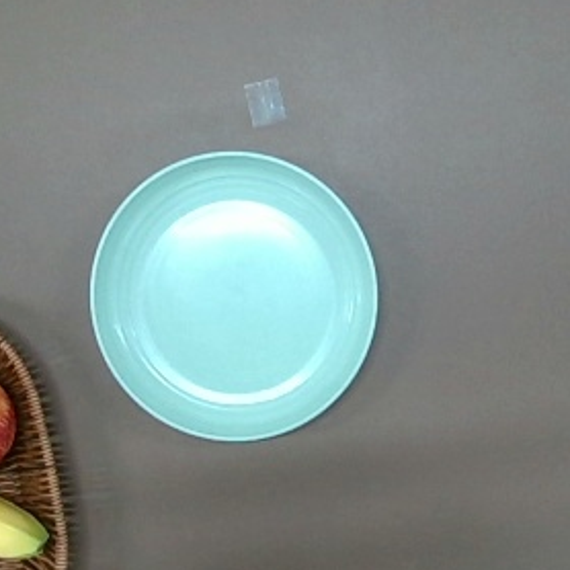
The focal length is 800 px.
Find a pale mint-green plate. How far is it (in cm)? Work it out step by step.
Location: (232, 279)
Endpoints: (233, 152), (233, 439)
Size in the image = 439 - 152 = 287 px
Actual size ≈ 19.8 cm
Distance = focal length · actual size / size in the image = 800 · 19.8 / 287 = 55.2 cm
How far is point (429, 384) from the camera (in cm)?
56.6
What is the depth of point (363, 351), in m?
0.54
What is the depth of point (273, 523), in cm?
58.2
